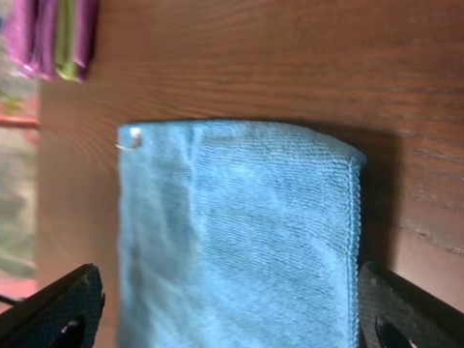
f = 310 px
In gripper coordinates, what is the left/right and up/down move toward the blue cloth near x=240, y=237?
right: 0.9 cm, then down: 5.5 cm
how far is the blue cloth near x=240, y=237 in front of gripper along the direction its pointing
10.0 cm
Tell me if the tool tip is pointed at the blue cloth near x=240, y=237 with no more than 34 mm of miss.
no
